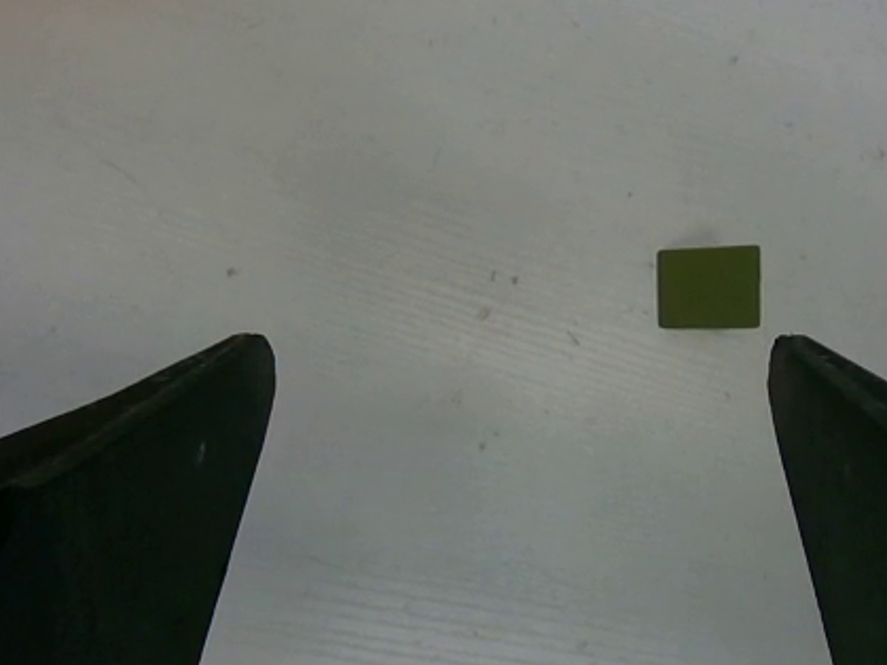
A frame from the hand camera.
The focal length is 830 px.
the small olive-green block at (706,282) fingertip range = 16.2 centimetres
